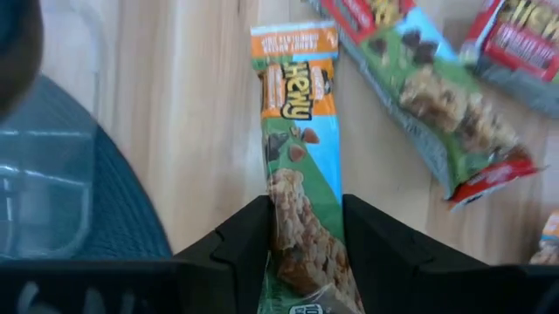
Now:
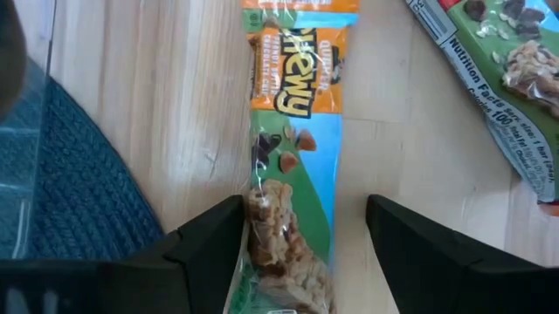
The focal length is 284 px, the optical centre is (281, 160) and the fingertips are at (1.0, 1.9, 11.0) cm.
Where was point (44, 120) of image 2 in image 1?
[93, 133]
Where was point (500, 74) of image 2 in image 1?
[396, 97]
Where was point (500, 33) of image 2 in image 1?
[399, 62]
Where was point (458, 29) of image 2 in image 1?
[367, 60]
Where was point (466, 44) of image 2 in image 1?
[374, 72]
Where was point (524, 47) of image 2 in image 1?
[418, 73]
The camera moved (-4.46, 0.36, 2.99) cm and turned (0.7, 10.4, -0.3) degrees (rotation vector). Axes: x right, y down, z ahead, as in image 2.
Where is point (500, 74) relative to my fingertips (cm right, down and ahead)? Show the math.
In image 1: (396, 97)
Lens distortion: small
With the camera's turn undone = (396, 97) rotated by (-0.7, -10.4, 0.3) degrees = (340, 104)
Disparity in x = 340 - 500 = -160 px
Pixels from centre = 340 - 281 = 59 px
Depth = (focal length · move right - pixels from centre · move ahead) / disparity = (284 · (-4.46) - 59 · 2.99) / (-160) = (-1266.64 - 176.41) / (-160) = -1443.05 / (-160) = 9.0 cm
Right of the camera = (x - centre x) · depth / focal length = (500 - 281) · 9.0 / 284 = 6.9 cm
Down from the camera = (y - centre y) · depth / focal length = (74 - 160) · 9.0 / 284 = -2.7 cm
Offset = (right, down, depth) - fingertips = (6.9, -2.7, 9.0) - (1.0, 1.9, 11.0) = (5.9, -4.6, -2.0) cm
Would the fingertips close on that exact spot? no
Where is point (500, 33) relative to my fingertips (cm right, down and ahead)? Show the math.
In image 1: (399, 62)
Lens distortion: small
With the camera's turn undone = (399, 62) rotated by (-0.7, -10.4, 0.3) degrees = (342, 72)
Disparity in x = 342 - 500 = -158 px
Pixels from centre = 342 - 281 = 61 px
Depth = (focal length · move right - pixels from centre · move ahead) / disparity = (284 · (-4.46) - 61 · 2.99) / (-158) = (-1266.64 - 182.39) / (-158) = -1449.03 / (-158) = 9.2 cm
Right of the camera ≈ 7.2 cm
Down from the camera ≈ -4.2 cm
Offset = (right, down, depth) - fingertips = (7.2, -4.2, 9.2) - (1.0, 1.9, 11.0) = (6.2, -6.1, -1.8) cm
Would the fingertips close on that exact spot? no
